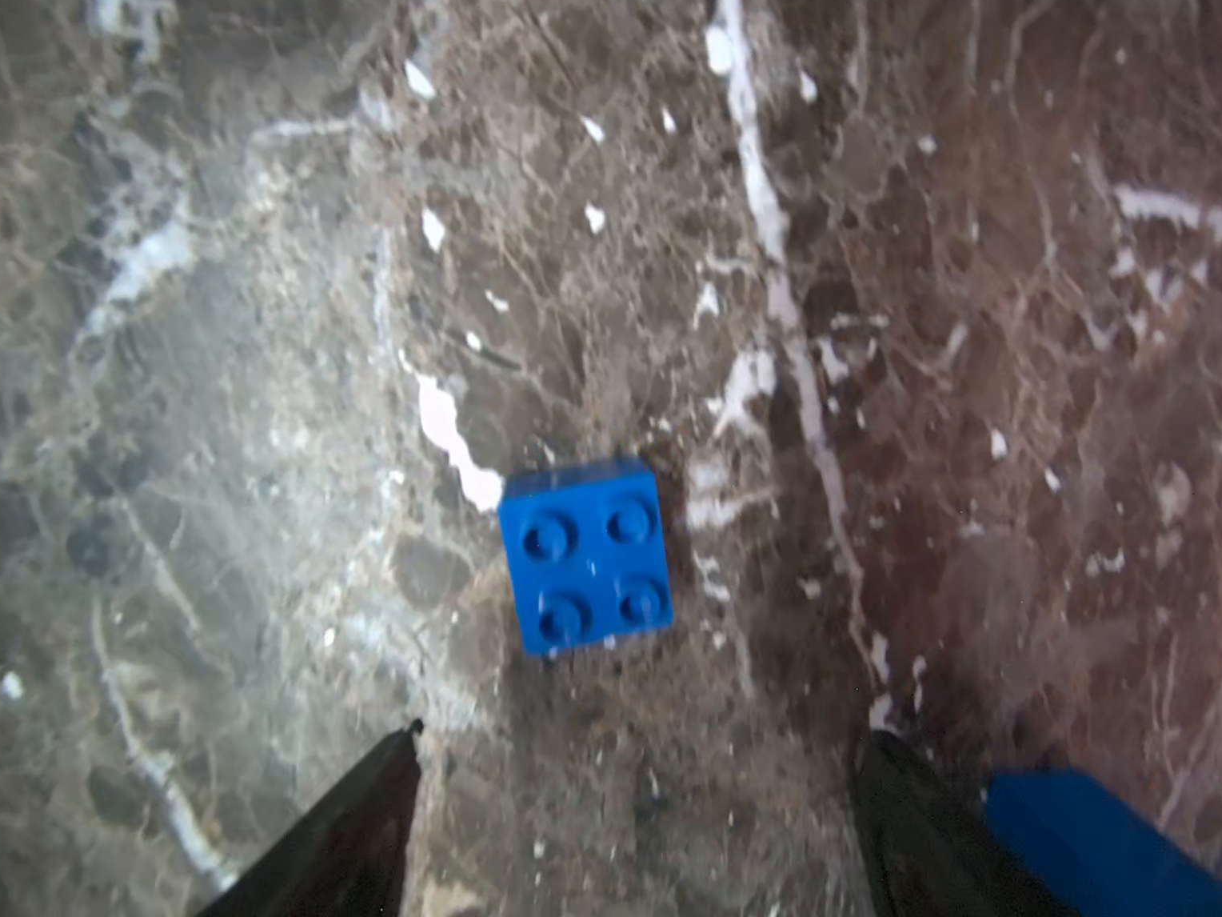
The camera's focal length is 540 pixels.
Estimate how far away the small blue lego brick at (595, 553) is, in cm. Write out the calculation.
Physical size: about 3.1 cm
Opposite edges: (509, 568), (663, 543)
Apparent size = sqrt((663 - 509)^2 + (568 - 543)^2) = 156 px
Depth = focal length * physical size / apparent size = 540 * 3.1 / 156 = 10.7 cm
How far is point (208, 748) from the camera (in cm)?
12.4
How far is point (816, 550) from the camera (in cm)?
13.8
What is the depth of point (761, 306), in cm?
12.4
